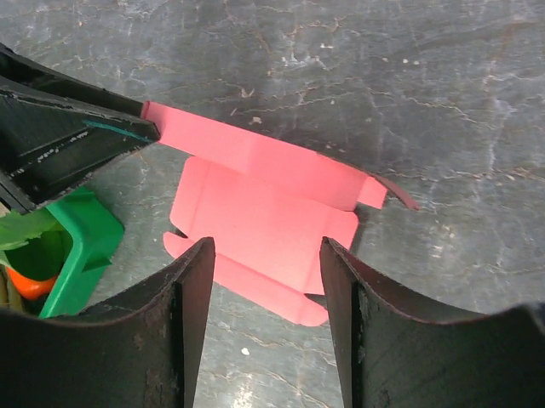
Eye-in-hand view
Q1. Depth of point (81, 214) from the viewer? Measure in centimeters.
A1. 30.8 cm

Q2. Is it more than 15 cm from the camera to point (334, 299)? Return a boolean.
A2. false

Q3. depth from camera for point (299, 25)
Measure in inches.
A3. 9.9 in

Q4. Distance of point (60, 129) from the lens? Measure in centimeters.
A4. 17.8 cm

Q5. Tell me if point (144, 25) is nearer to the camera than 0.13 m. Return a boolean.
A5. false

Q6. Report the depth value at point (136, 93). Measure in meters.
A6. 0.319 m

